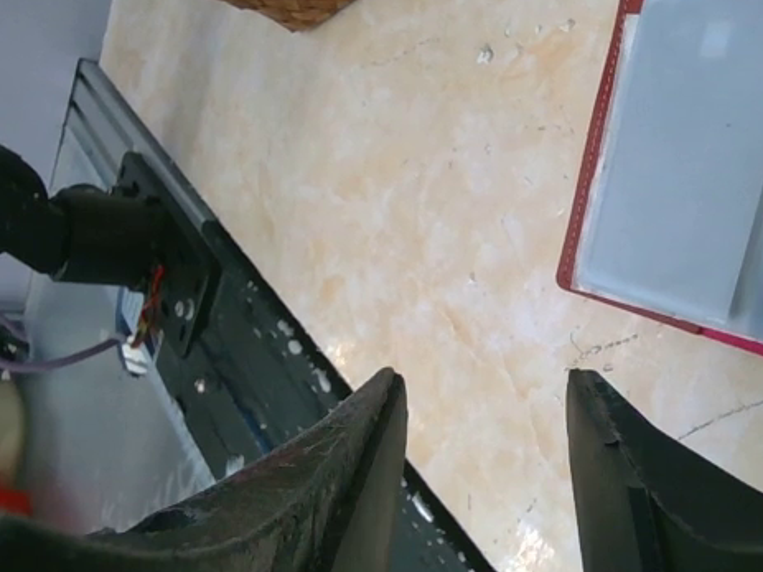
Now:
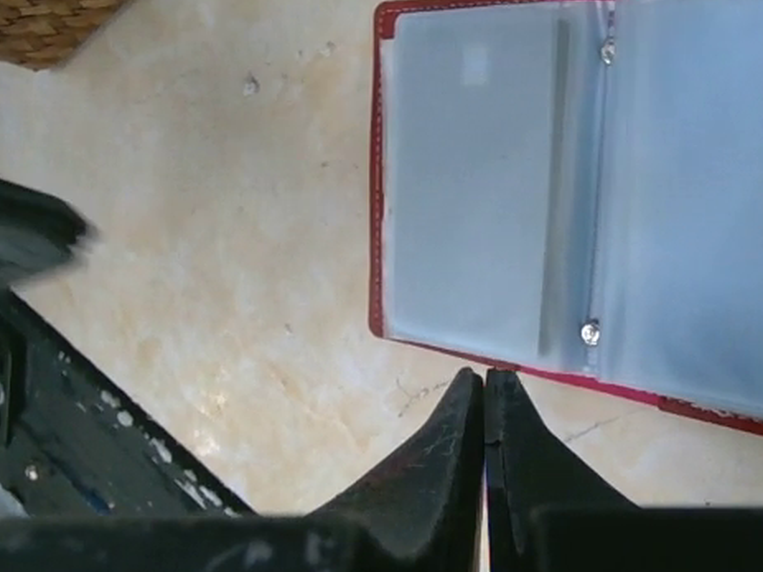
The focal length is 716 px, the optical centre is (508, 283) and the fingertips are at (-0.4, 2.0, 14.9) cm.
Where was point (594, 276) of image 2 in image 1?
out of view
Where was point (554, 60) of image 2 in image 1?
out of view
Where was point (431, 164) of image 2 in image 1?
[651, 130]
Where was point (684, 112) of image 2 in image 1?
out of view
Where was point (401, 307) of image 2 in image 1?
[594, 261]
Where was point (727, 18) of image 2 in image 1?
out of view
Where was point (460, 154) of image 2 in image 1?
[684, 121]
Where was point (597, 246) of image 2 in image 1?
out of view
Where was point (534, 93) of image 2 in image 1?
out of view
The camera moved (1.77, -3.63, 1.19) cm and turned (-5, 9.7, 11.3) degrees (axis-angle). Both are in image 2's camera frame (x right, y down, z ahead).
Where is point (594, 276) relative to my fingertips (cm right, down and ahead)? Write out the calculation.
Same point in image 1: out of view, so can't triangulate
Depth ≈ 18.3 cm
Right of the camera = (x - centre x) · depth / focal length = (594 - 508) · 18.3 / 716 = 2.2 cm
Down from the camera = (y - centre y) · depth / focal length = (276 - 283) · 18.3 / 716 = -0.2 cm
From the fingertips = (right, down, depth) - fingertips = (2.2, -0.2, 18.3) - (-0.4, 2.0, 14.9) = (2.6, -2.2, 3.4) cm
Between the fingers? no
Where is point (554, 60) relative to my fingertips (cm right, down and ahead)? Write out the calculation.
Same point in image 1: out of view, so can't triangulate
Depth ≈ 17.9 cm
Right of the camera = (x - centre x) · depth / focal length = (554 - 508) · 17.9 / 716 = 1.1 cm
Down from the camera = (y - centre y) · depth / focal length = (60 - 283) · 17.9 / 716 = -5.6 cm
From the fingertips = (right, down, depth) - fingertips = (1.1, -5.6, 17.9) - (-0.4, 2.0, 14.9) = (1.5, -7.6, 3.0) cm
Between the fingers? no
